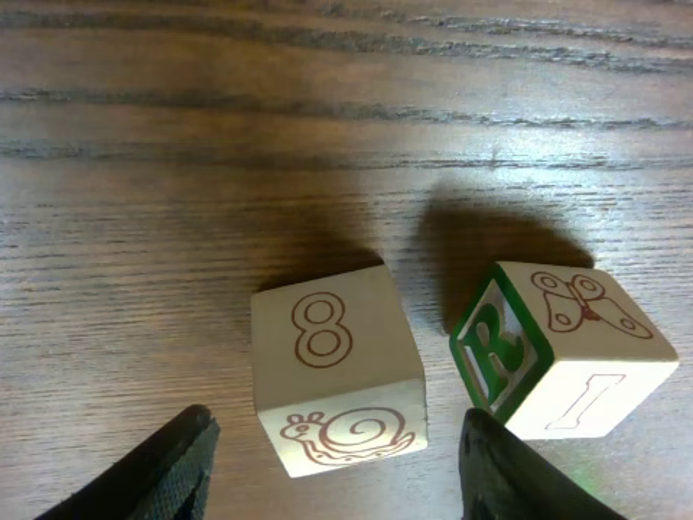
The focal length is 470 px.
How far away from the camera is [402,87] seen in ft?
0.266

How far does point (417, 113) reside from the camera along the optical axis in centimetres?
8.5

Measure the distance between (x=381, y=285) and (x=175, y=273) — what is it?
0.142ft

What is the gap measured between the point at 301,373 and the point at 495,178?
55mm

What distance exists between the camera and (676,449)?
0.206 m

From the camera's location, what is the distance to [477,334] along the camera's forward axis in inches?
4.34

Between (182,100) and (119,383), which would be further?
(119,383)

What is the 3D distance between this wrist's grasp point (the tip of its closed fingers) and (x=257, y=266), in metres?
0.037

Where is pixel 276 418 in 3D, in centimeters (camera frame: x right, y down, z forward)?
(-1.2, 2.7, 8.1)

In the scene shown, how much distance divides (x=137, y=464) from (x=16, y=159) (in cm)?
5.4

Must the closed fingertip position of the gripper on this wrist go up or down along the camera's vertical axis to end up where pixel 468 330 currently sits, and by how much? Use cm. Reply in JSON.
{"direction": "up", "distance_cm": 1.8}

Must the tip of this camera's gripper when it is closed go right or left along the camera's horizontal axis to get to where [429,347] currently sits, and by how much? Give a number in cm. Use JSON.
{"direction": "right", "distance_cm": 2.5}

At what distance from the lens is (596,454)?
19.4 centimetres

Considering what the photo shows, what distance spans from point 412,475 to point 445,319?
0.291 ft

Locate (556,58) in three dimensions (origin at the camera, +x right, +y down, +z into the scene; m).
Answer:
(0.037, -0.035, 0.083)

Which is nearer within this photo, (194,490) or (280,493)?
(194,490)

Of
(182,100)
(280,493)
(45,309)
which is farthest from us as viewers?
(280,493)

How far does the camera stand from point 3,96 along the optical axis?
7.1 cm

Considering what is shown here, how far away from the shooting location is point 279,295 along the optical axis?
0.099 meters

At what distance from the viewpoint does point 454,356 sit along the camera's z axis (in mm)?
122

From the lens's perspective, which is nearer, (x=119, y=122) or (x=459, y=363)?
(x=119, y=122)

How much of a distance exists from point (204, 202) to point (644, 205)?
0.321 feet

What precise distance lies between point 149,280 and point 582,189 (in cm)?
9.5

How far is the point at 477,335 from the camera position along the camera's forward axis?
11.0 centimetres

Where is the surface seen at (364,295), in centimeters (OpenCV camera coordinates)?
(0.4, 0.7, 9.5)

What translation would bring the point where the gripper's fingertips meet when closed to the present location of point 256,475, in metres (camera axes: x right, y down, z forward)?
(-0.028, 0.039, 0.064)

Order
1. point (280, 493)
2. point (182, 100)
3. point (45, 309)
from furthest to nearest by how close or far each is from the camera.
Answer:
point (280, 493), point (45, 309), point (182, 100)
